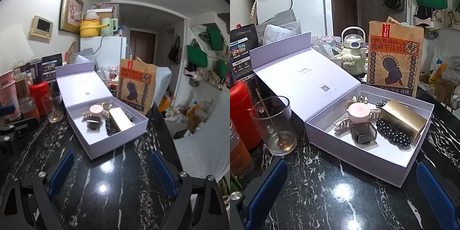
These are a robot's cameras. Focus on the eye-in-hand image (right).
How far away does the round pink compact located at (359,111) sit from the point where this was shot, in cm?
37.8 centimeters

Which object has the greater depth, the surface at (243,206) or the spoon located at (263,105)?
the spoon located at (263,105)

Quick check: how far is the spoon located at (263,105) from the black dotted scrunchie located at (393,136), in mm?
292 millimeters

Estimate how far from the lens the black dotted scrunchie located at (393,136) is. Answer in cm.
36.0 centimeters

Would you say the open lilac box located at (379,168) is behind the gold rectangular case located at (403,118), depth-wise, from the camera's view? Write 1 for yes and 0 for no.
0

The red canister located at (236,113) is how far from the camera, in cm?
30.9 centimeters

